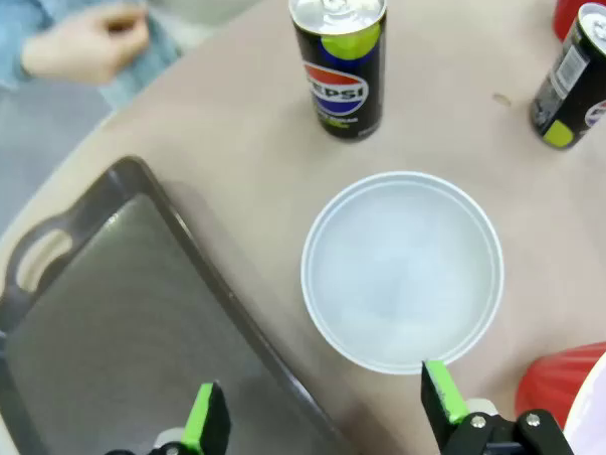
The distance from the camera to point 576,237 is 0.240 m.
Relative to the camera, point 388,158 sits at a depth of 0.267 m.
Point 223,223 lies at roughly 0.262 m from the camera.
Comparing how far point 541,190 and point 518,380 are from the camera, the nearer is point 518,380.
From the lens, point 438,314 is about 0.221 m away.
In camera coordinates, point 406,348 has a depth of 0.215 m.
